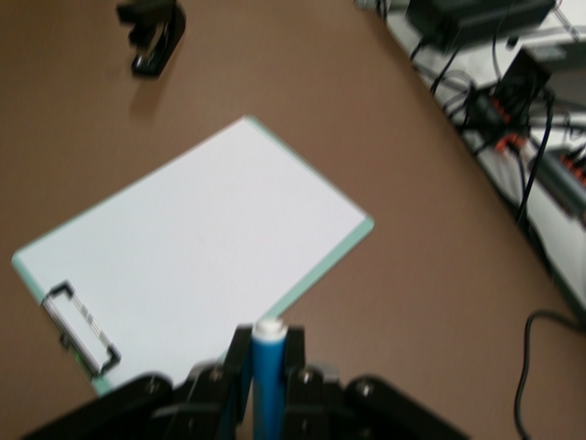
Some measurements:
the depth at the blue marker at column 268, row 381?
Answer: 5.8 in.
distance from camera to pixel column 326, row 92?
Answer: 20.3 in.
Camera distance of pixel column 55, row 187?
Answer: 15.4 in.
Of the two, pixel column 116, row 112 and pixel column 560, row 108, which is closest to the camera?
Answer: Pixel column 116, row 112.
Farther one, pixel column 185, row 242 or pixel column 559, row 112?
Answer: Pixel column 559, row 112.
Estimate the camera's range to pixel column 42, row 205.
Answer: 14.9 in.
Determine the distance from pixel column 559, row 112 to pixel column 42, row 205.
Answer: 28.2 in.
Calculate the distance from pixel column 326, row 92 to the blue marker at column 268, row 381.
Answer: 17.8 in.
